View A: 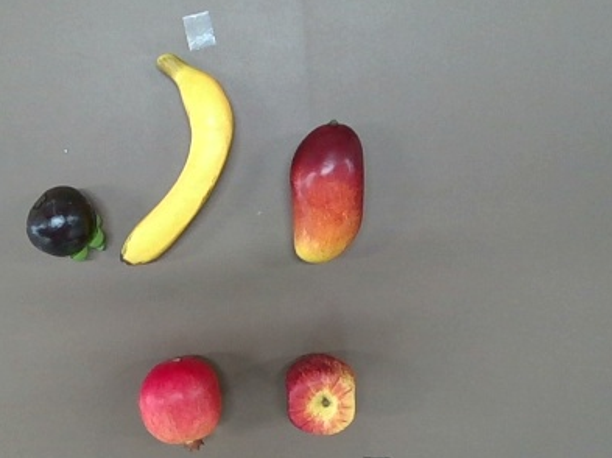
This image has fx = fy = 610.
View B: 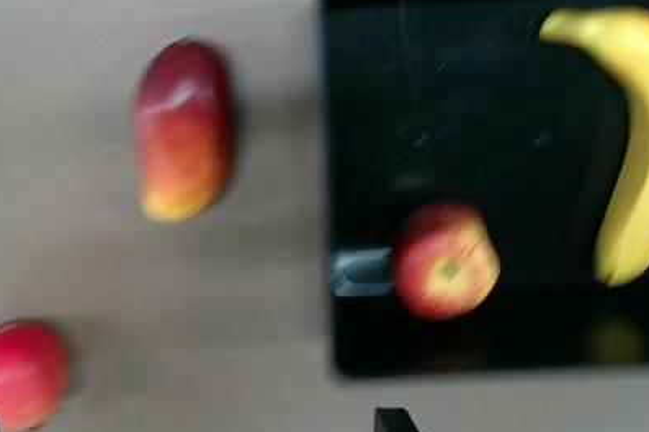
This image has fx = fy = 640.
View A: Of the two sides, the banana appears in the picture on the left.
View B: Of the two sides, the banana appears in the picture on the right.
